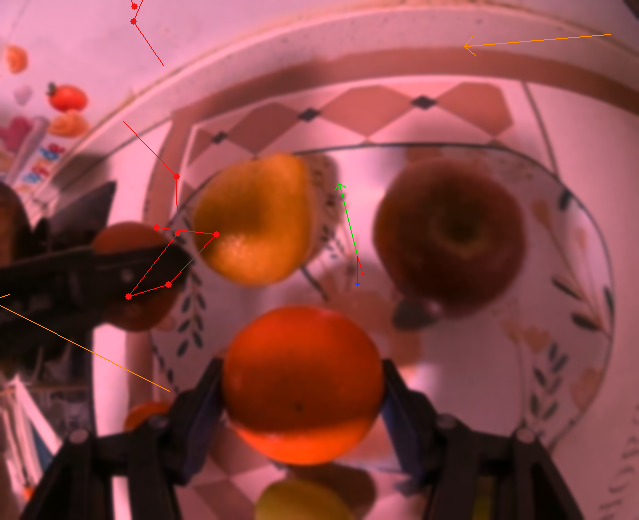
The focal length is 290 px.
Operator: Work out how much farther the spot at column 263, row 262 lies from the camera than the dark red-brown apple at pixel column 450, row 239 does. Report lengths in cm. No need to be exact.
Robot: Just about 3 cm.
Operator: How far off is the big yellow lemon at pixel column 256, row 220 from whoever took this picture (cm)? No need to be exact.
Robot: 11 cm from the camera.
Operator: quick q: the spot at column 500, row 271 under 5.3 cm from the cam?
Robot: No
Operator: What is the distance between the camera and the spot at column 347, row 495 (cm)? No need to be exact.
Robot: Around 13 cm.
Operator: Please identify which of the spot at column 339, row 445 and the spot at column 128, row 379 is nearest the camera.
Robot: That would be the spot at column 339, row 445.
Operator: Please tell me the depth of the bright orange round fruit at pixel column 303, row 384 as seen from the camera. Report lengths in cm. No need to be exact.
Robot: 8 cm or so.
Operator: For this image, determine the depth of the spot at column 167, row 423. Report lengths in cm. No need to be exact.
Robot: 6 cm from the camera.
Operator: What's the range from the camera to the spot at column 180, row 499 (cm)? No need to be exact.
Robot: Around 17 cm.
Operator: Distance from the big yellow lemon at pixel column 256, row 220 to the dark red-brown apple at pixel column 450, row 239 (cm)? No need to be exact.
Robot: They're about 7 cm apart.
